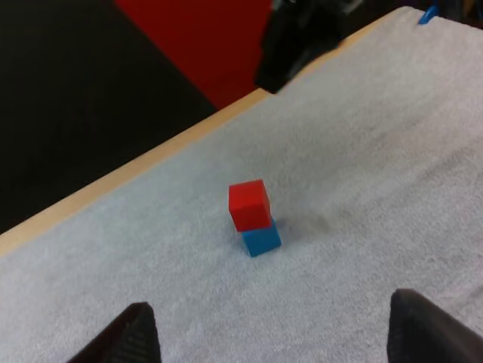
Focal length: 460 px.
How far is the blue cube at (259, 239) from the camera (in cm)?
51.3
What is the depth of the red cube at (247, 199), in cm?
50.9
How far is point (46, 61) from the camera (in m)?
0.83
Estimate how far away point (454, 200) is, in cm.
52.9
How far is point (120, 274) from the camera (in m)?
0.57
